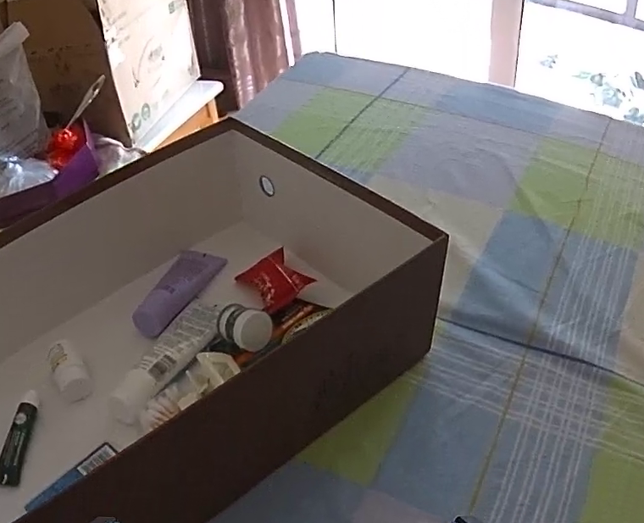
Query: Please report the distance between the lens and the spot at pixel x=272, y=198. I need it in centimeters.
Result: About 57.5 cm
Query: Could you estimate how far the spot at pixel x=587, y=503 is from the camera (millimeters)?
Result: About 389 mm
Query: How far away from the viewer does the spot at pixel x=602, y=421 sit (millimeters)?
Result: About 441 mm
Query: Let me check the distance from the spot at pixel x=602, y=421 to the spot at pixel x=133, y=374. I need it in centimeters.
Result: About 35.9 cm
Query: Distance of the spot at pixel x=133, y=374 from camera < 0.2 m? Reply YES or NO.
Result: NO
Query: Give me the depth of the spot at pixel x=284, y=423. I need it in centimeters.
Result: About 39.2 cm
